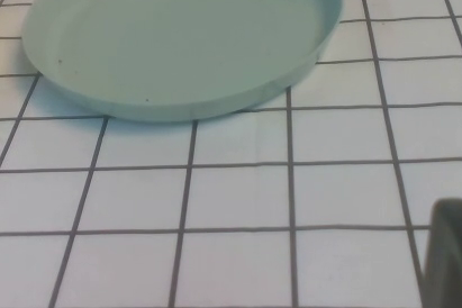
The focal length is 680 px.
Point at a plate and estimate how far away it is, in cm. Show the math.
Pixel: (181, 26)
Edges: (24, 46), (341, 8)
Span in the image = √((341 - 24)² + (46 - 8)²) = 319 px
Physical span ≈ 18.4 cm
Distance from the camera = focal length × physical span / span in the image = 680 × 18.4 / 319 = 39.2 cm
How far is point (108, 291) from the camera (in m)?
0.278
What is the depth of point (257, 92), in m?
0.349
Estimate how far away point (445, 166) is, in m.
0.316
